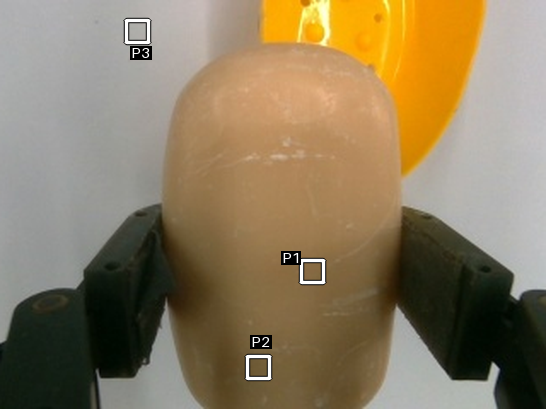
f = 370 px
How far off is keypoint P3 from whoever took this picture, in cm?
16.8
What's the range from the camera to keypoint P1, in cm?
8.2
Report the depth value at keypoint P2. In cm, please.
8.3
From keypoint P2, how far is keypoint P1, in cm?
2.5
